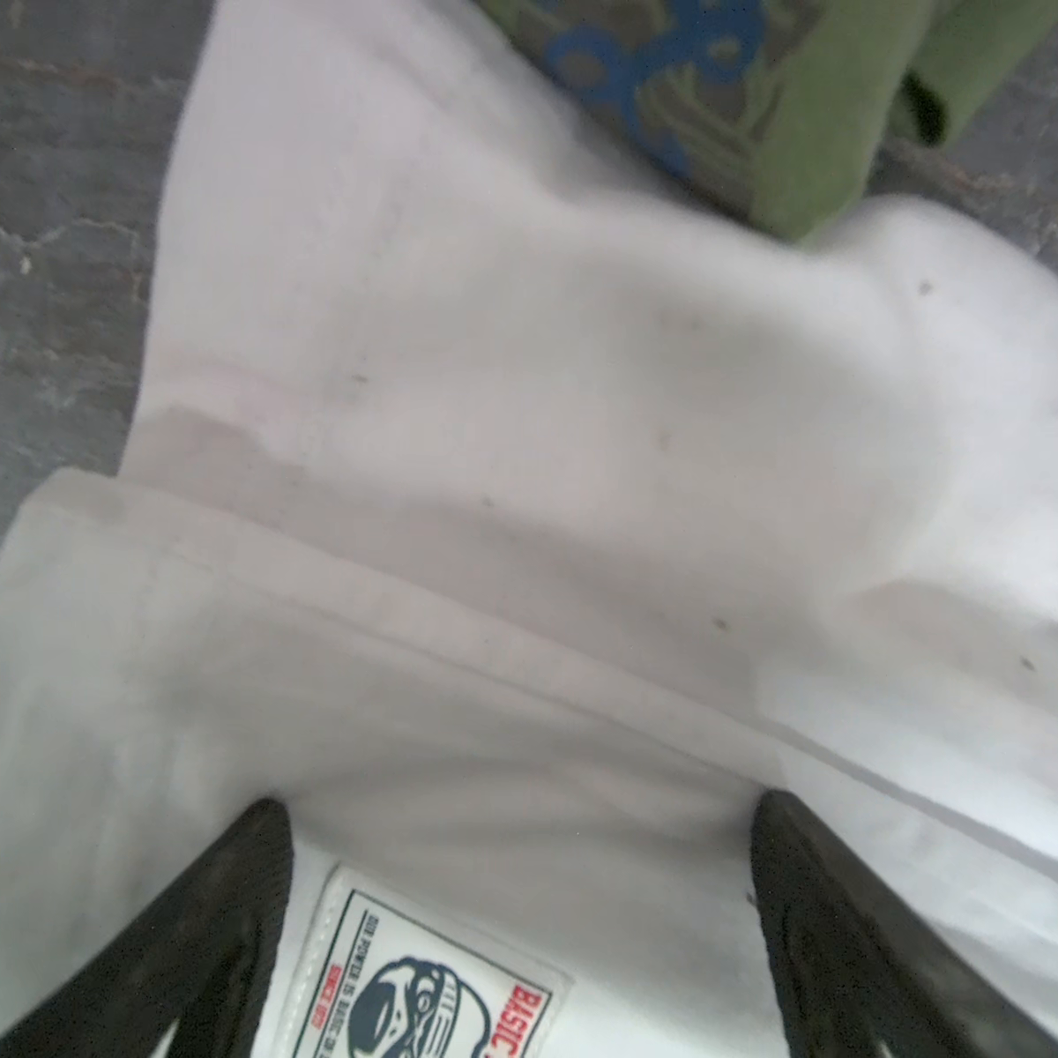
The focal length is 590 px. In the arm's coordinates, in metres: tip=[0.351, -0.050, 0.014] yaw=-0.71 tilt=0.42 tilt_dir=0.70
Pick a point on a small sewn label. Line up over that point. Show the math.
Small sewn label: pixel (408, 986)
Where the gripper would land: (514, 846)
Gap right in the picture ≈ -0.017 m
Gap up in the picture ≈ -0.022 m
Picture right, in the arm's axes = (cos(yaw), sin(yaw)) = (cos(-0.71), sin(-0.71)) = (0.758, -0.652)
Picture up, in the arm's axes = (-sin(yaw), cos(yaw)) = (0.652, 0.758)
Move = gap right × picture right + gap up × picture up = -0.017 × (0.758, -0.652) + (-0.022) × (0.652, 0.758) = (-0.027, -0.006) m
New position = tip + move = (0.351, -0.050) + (-0.027, -0.006) = (0.324, -0.056) m
Distance to move = √((-0.027)² + (-0.006)²) = 0.028 m
Lined up already (within 0.02 m)? 0.028 ≥ 0.02, so no
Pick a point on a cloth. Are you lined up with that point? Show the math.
Cloth: pixel (596, 516)
Where the gripper would land: (514, 846)
Gap right in the picture ≈ 0.012 m
Gap up in the picture ≈ 0.050 m
Picture right, in the arm's axes = (cos(yaw), sin(yaw)) = (cos(-0.71), sin(-0.71)) = (0.758, -0.652)
Picture up, in the arm's axes = (-sin(yaw), cos(yaw)) = (0.652, 0.758)
Move = gap right × picture right + gap up × picture up = 0.012 × (0.758, -0.652) + 0.050 × (0.652, 0.758) = (0.042, 0.030) m
New position = tip + move = (0.351, -0.050) + (0.042, 0.030) = (0.393, -0.020) m
Distance to move = √(0.042² + 0.030²) = 0.052 m
Lined up (within 0.02 m)? 0.052 ≥ 0.02, so no
